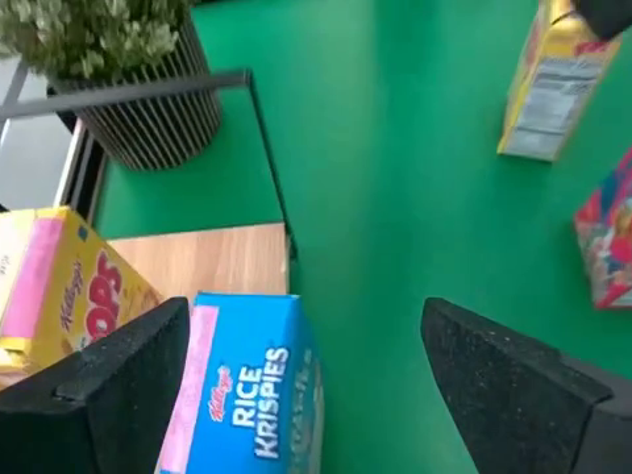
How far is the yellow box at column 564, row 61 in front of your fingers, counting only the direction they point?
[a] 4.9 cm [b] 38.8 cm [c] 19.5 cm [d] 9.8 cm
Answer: c
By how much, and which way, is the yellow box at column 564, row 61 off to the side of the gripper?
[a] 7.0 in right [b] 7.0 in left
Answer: a
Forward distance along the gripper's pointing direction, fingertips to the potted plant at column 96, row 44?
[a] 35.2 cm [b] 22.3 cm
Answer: b
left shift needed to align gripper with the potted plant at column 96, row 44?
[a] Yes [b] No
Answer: a
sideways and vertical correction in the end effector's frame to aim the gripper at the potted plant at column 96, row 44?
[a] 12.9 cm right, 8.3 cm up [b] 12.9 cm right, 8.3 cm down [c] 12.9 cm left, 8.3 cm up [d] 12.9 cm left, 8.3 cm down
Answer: c
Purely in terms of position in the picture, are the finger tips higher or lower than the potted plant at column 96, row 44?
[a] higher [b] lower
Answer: b
